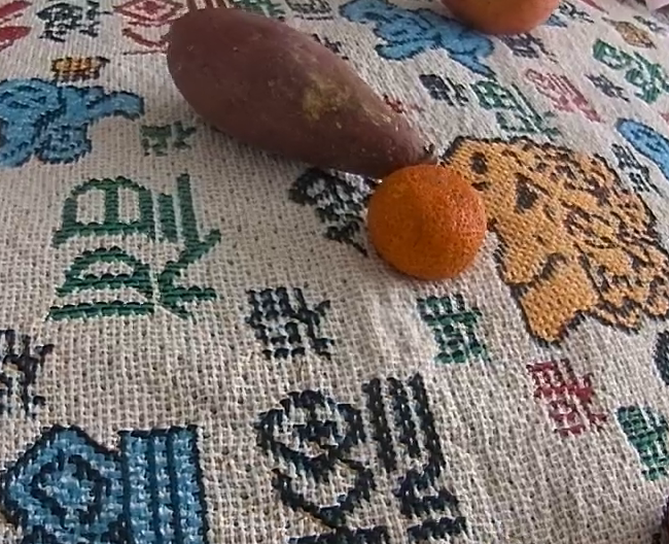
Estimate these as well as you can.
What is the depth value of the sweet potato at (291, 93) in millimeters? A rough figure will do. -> 181 millimeters
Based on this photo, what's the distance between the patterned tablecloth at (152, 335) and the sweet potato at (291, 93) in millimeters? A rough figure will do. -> 82 millimeters
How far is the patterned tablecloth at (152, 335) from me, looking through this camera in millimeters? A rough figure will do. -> 148 millimeters
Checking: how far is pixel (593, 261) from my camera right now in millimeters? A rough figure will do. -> 198 millimeters
